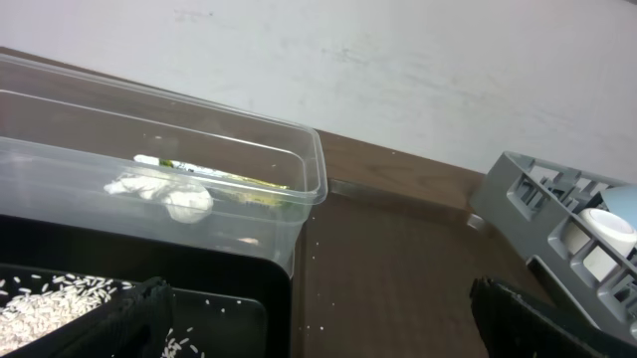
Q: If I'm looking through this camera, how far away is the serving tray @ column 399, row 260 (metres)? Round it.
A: Approx. 0.37 m.
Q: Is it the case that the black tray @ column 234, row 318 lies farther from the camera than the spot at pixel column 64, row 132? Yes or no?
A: No.
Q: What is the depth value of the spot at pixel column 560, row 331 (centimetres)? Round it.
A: Approx. 6 cm.
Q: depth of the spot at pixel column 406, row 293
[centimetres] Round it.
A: Approx. 33 cm.
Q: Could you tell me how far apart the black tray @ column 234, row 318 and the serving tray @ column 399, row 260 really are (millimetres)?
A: Approx. 197 mm.
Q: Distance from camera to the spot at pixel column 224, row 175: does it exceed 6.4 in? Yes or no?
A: Yes.
